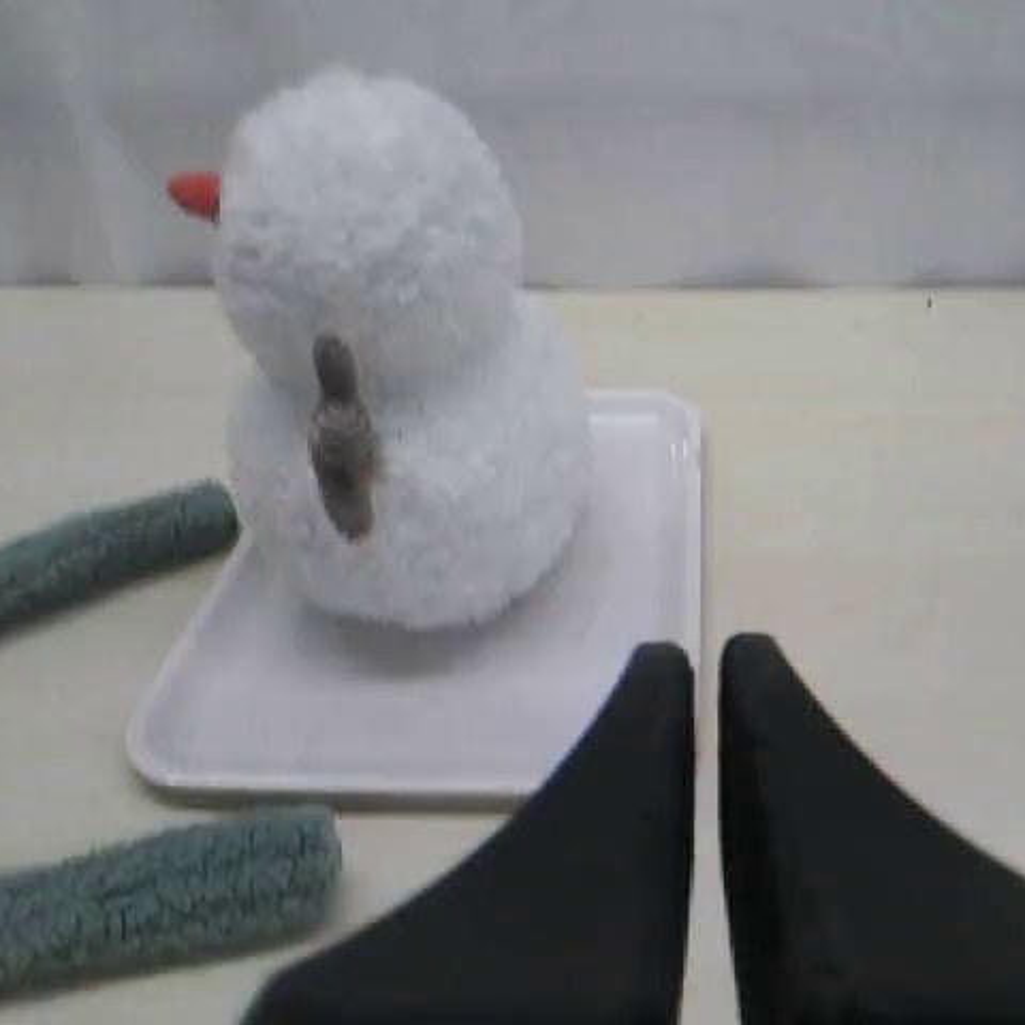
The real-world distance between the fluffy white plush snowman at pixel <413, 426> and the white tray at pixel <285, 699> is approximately 120 mm.
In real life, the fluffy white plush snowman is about 190 mm long.
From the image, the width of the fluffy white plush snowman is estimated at 103 mm.
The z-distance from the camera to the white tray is 382 mm.
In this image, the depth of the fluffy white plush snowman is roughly 339 mm.
